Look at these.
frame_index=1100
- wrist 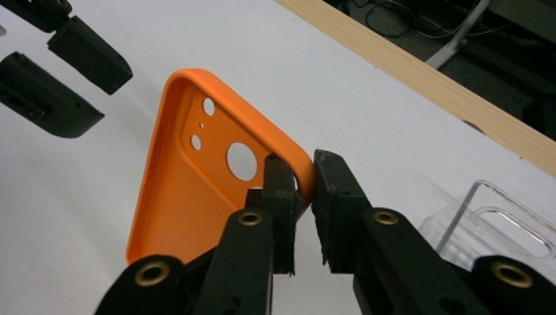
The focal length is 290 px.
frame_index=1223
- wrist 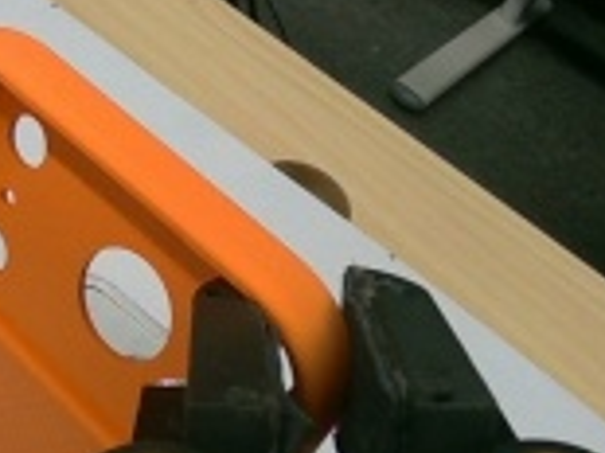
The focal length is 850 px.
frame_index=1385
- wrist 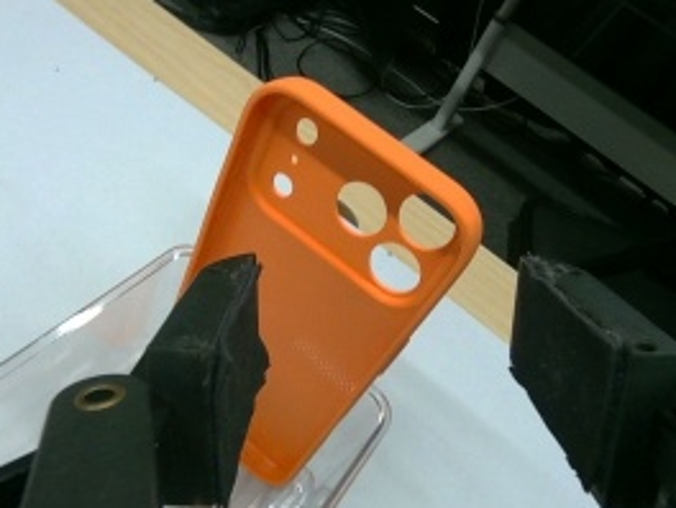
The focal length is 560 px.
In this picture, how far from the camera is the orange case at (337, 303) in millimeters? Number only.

174

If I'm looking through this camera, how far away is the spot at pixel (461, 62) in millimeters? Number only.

1908

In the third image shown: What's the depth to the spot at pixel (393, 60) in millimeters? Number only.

1900

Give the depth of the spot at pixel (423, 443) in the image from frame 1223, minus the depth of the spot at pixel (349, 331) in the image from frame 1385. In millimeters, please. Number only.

-103

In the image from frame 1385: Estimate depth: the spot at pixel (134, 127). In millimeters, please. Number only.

346

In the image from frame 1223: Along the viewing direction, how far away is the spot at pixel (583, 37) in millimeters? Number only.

1759

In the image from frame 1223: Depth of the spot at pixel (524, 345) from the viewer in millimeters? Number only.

386

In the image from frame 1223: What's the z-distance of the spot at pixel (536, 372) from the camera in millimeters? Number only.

345

